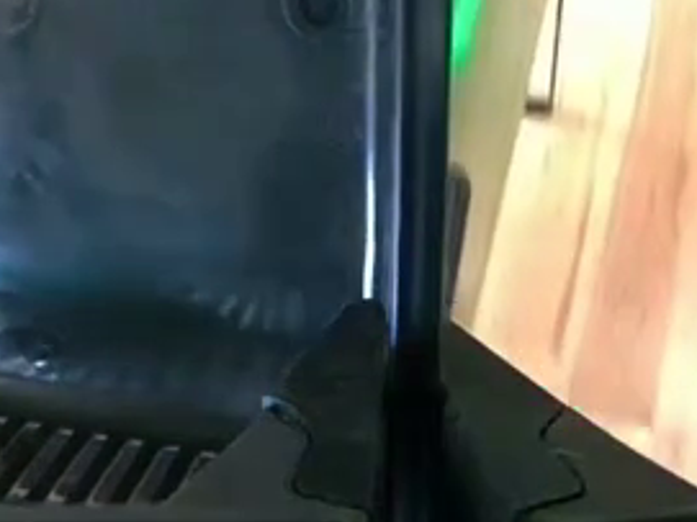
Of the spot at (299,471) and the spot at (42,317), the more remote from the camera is the spot at (42,317).
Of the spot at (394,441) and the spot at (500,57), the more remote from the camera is the spot at (500,57).
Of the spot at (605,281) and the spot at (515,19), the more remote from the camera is the spot at (605,281).
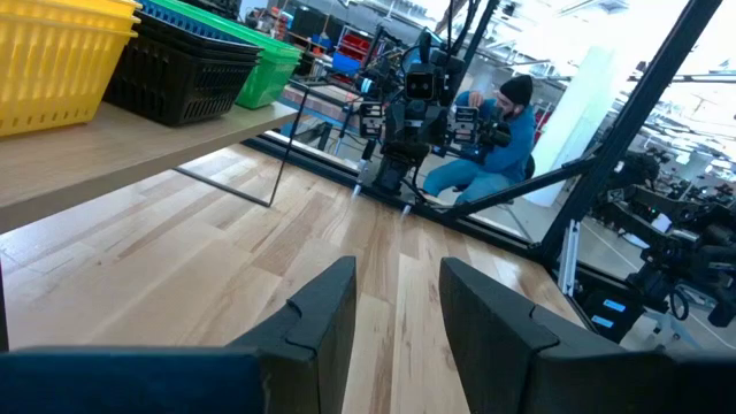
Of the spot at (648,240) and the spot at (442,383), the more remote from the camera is the spot at (648,240).
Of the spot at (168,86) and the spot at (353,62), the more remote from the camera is the spot at (353,62).
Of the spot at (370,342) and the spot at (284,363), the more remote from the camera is the spot at (370,342).
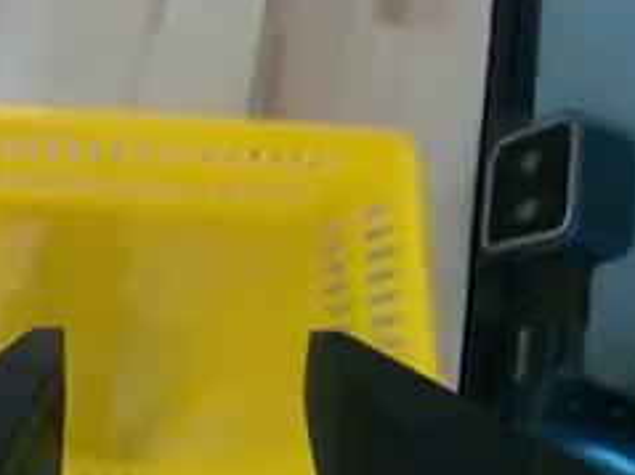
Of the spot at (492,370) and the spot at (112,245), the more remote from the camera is the spot at (492,370).
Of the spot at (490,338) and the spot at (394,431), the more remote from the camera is the spot at (490,338).
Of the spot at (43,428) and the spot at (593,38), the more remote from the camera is the spot at (593,38).
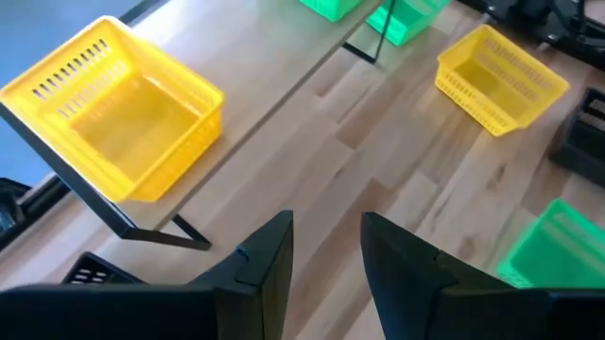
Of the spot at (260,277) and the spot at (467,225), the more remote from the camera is the spot at (467,225).
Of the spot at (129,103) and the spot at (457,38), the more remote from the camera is the spot at (457,38).
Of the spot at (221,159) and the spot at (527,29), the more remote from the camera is the spot at (527,29).
